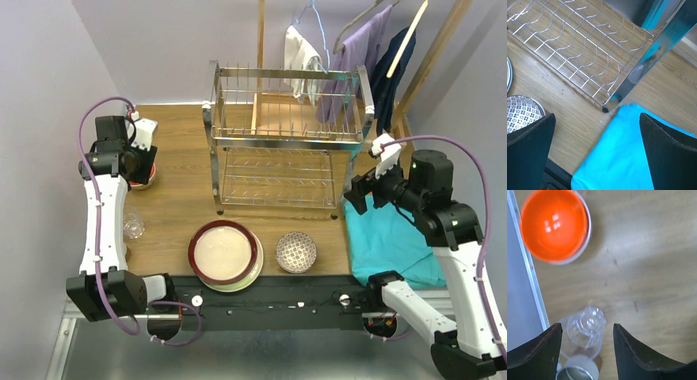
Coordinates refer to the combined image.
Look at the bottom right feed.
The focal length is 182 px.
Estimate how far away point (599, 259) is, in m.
0.35
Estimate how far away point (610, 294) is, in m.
0.36
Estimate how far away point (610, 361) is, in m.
0.40
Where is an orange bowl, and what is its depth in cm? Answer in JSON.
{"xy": [554, 224], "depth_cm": 30.1}
